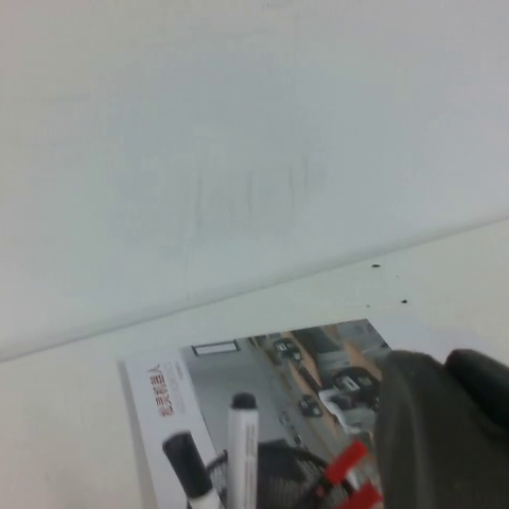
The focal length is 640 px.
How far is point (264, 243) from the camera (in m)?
0.618
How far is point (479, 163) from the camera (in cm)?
66.7
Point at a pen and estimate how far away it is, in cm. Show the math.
Location: (181, 451)
Edge pixels: (179, 480), (205, 468)
Apparent size = sqrt((205 - 179)**2 + (480 - 468)**2) = 29 px
Real size ~ 1.4 cm
Depth = focal length * real size / apparent size = 640 * 1.4 / 29 = 30.9 cm
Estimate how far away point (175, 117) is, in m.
0.514
